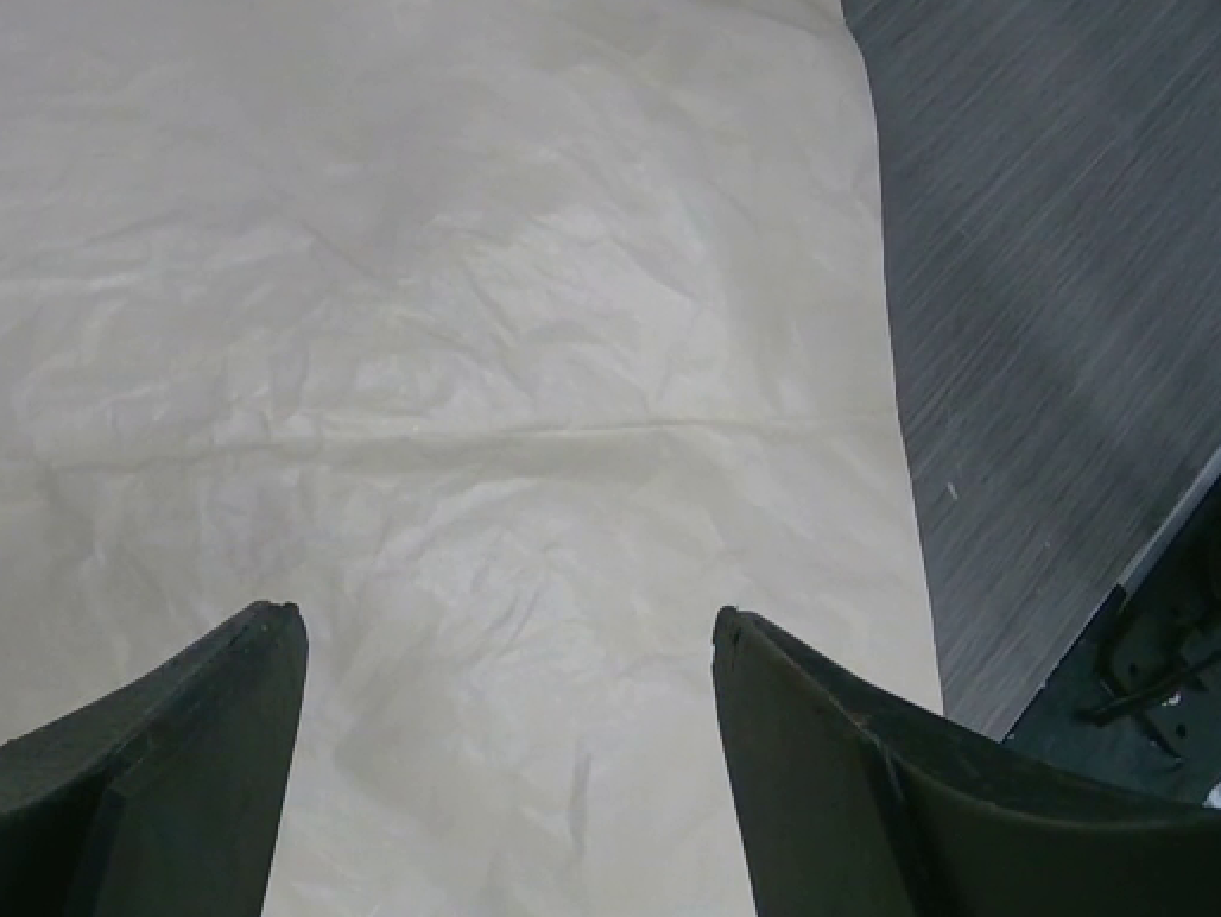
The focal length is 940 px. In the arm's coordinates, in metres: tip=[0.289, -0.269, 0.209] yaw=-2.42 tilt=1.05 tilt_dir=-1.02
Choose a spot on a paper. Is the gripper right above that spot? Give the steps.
Paper: at (407, 286)
Where the gripper would land: (353, 641)
Error right in the picture ~ 0.016 m
Error up in the picture ~ 0.131 m
Picture right, in the arm's axes = (cos(yaw), sin(yaw)) = (cos(-2.42), sin(-2.42)) = (-0.751, -0.661)
Picture up, in the arm's axes = (-sin(yaw), cos(yaw)) = (0.661, -0.751)
Move = error right * picture right + error up * picture up = 0.016 * (-0.751, -0.661) + 0.131 * (0.661, -0.751) = (0.075, -0.109) m
New position = tip + move = (0.289, -0.269) + (0.075, -0.109) = (0.364, -0.378) m
Length of the move = sqrt(0.075**2 + (-0.109)**2) = 0.132 m
Lined up (within 0.02 m)? 0.132 >= 0.02, so no
